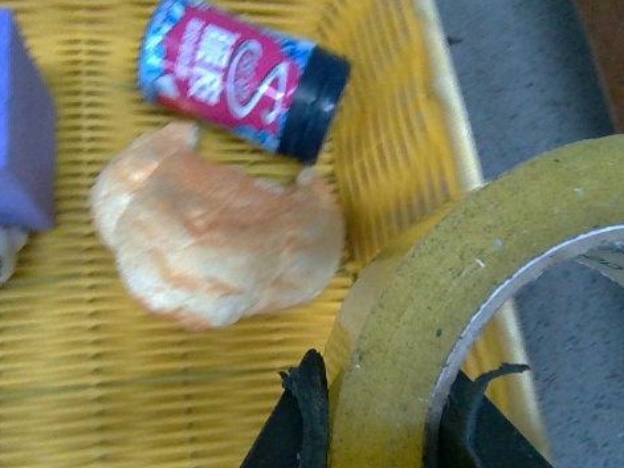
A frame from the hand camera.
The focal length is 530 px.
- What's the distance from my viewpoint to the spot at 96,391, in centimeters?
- Seen from the camera, the spot at 96,391 lies at a depth of 20.5 cm.
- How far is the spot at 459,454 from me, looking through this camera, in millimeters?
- The spot at 459,454 is at a depth of 76 mm.
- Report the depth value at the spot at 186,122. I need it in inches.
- Relative to the camera, the spot at 186,122 sits at a depth of 8.9 in.
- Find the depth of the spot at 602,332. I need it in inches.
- From where the picture was taken, the spot at 602,332 is about 10.4 in away.
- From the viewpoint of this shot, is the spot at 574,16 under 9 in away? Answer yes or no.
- no
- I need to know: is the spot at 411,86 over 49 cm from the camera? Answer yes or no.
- no
